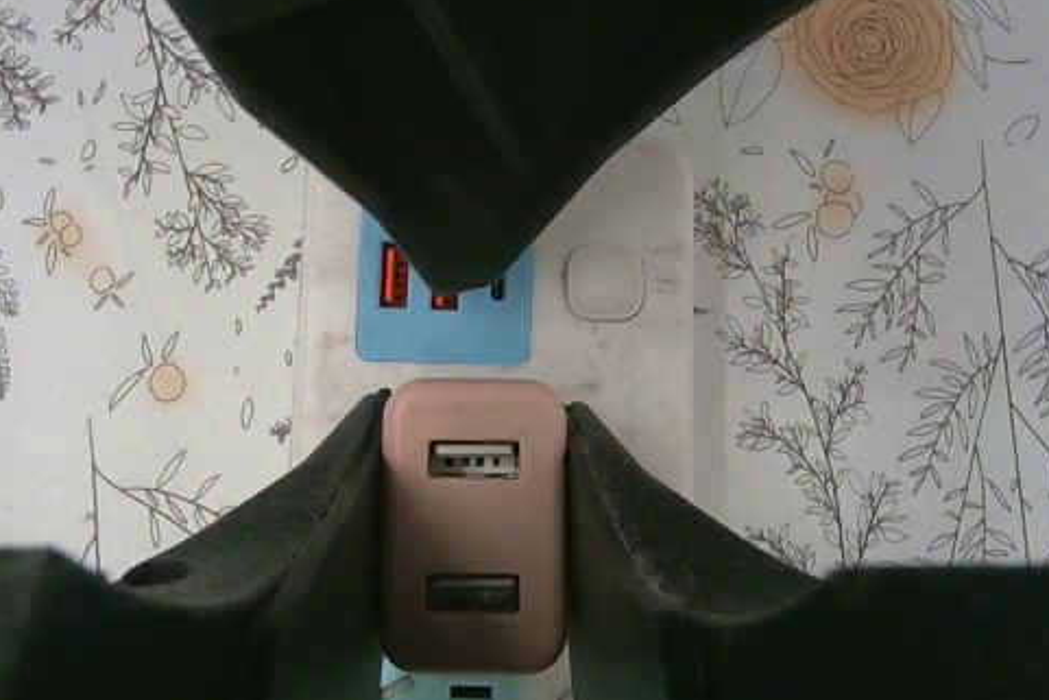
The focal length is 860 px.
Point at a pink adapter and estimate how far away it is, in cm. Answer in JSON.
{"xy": [474, 522], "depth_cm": 11.6}
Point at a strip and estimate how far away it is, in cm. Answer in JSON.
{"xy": [627, 260], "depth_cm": 17.0}
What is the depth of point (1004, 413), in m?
0.202
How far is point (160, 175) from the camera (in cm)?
19.8
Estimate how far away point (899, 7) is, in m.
0.214
